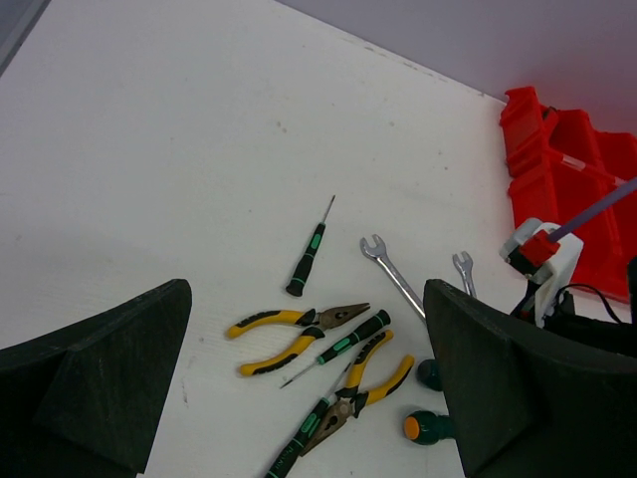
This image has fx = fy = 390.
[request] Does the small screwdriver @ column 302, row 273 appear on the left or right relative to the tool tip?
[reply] Left.
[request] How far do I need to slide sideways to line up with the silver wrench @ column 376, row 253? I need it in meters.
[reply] Right: 0.076 meters.
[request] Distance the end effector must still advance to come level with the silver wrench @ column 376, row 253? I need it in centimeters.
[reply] 21.7 centimeters.
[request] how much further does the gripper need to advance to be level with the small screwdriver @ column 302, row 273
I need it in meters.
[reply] 0.168 meters.
